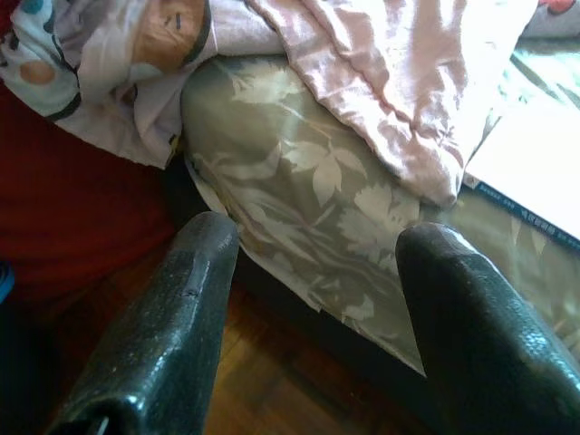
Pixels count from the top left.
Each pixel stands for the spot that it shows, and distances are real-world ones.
<question>How distant is the spot at (x=406, y=365) from the spot at (x=308, y=280)? A rough figure will do. Answer in a sentence.</question>
<answer>A straight line from the spot at (x=308, y=280) to the spot at (x=406, y=365) would be 0.17 metres long.</answer>
<question>Is the spot at (x=367, y=171) more remote from the camera than the spot at (x=406, y=365)? Yes or no?</question>
<answer>no</answer>
<question>Distance of the spot at (x=418, y=33) from the lens? A rough figure will do. Answer in a sentence.</question>
<answer>The photo places the spot at (x=418, y=33) at a depth of 0.41 metres.</answer>
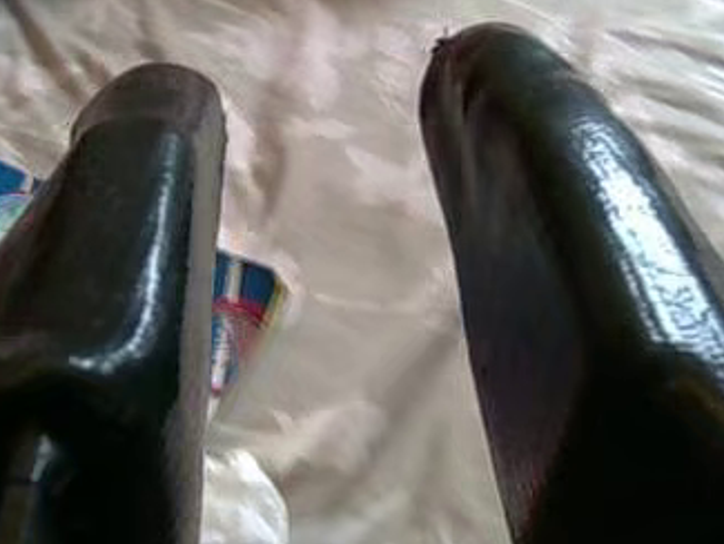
<question>How distant is the spot at (x=34, y=123) from the spot at (x=357, y=177)? A rough figure will do. Answer in a sentence.</question>
<answer>A straight line from the spot at (x=357, y=177) to the spot at (x=34, y=123) would be 0.18 metres long.</answer>
<question>Is the spot at (x=377, y=527) more remote from the camera than the spot at (x=713, y=99)? Yes or no?</question>
<answer>no</answer>
<question>Distance of the spot at (x=357, y=177) from the lens? A rough figure will do. Answer in a sentence.</question>
<answer>The photo places the spot at (x=357, y=177) at a depth of 0.47 metres.</answer>
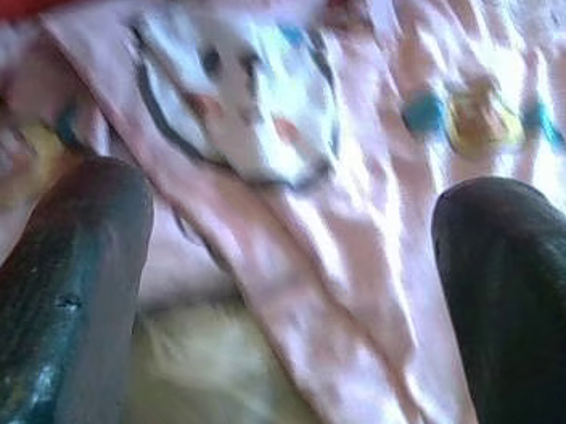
<question>How distant is the spot at (x=282, y=289) from the spot at (x=463, y=338)? A rough figure will do. Answer in a sentence.</question>
<answer>A straight line from the spot at (x=463, y=338) to the spot at (x=282, y=289) would be 0.34 metres long.</answer>
<question>Is the spot at (x=467, y=330) more remote from the camera than the spot at (x=74, y=44)? Yes or no?</question>
<answer>no</answer>
<question>Distance of the spot at (x=282, y=289) from the lens? A rough figure will do. Answer in a sentence.</question>
<answer>The photo places the spot at (x=282, y=289) at a depth of 0.43 metres.</answer>
